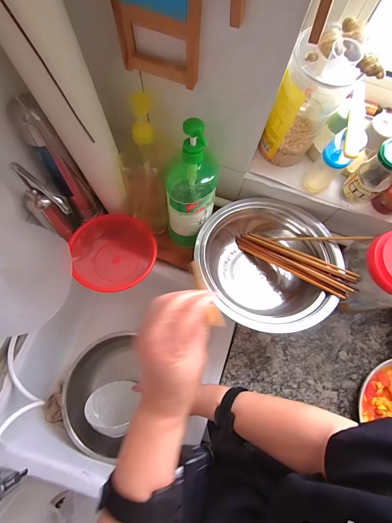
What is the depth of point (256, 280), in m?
0.521
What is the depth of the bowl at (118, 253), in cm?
58.9
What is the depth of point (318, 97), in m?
0.414
